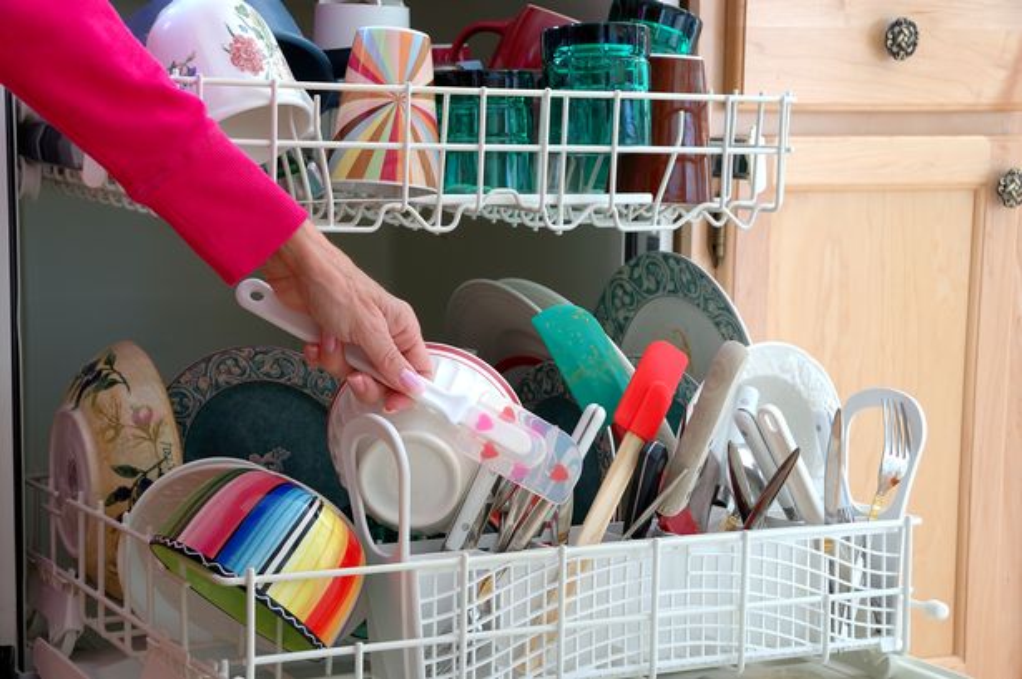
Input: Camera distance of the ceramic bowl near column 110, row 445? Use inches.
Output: ~71.2 in.
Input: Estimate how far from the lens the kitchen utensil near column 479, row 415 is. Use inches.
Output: ~64.4 in.
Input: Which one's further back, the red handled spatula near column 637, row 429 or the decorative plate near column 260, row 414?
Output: The decorative plate.
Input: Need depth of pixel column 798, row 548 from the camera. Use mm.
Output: ~1721 mm.
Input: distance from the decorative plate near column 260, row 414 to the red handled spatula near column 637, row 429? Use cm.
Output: ~41.8 cm.
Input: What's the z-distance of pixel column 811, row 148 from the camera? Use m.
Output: ~2.225 m.
